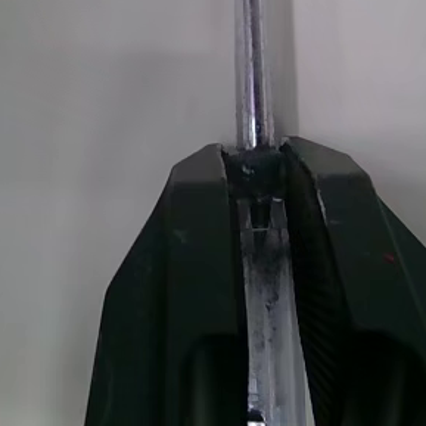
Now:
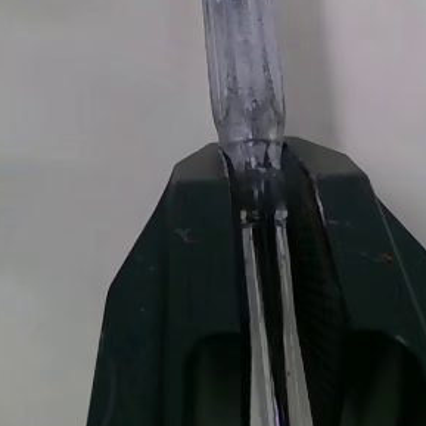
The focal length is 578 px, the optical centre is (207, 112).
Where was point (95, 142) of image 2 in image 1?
[214, 127]
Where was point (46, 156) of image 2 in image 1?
[165, 153]
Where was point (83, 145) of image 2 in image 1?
[202, 133]
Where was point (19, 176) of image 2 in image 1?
[142, 180]
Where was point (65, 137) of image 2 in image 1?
[180, 128]
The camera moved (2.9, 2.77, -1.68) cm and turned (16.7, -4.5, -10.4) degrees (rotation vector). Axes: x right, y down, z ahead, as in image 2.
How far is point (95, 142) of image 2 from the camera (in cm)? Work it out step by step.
Same point in image 1: (214, 127)
Lens distortion: small
With the camera's turn undone = (214, 127) rotated by (-16.7, 4.5, 10.4) degrees = (242, 307)
Disparity in y = 307 − 142 = 165 px
Pixels from centre = 307 − 112 = 195 px
Depth = (focal length × move down − pixels from centre × move ahead) ÷ disparity = (578 × 2.77 − 195 × (-1.68)) ÷ 165 = (1601.06 − (-327.6)) ÷ 165 = 1928.66 ÷ 165 = 11.7 cm
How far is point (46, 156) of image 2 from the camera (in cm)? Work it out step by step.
Same point in image 1: (165, 153)
Lens distortion: small
With the camera's turn undone = (165, 153) rotated by (-16.7, 4.5, 10.4) degrees = (186, 325)
Disparity in y = 325 − 156 = 169 px
Pixels from centre = 325 − 112 = 213 px
Depth = (focal length × move down − pixels from centre × move ahead) ÷ disparity = (578 × 2.77 − 213 × (-1.68)) ÷ 169 = (1601.06 − (-357.84)) ÷ 169 = 1958.9 ÷ 169 = 11.6 cm
